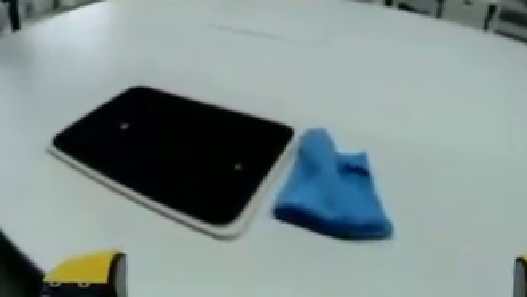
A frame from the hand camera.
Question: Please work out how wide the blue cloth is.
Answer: 82 mm.

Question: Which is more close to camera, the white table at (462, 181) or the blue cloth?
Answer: The blue cloth.

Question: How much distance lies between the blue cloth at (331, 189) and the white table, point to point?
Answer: 152 mm.

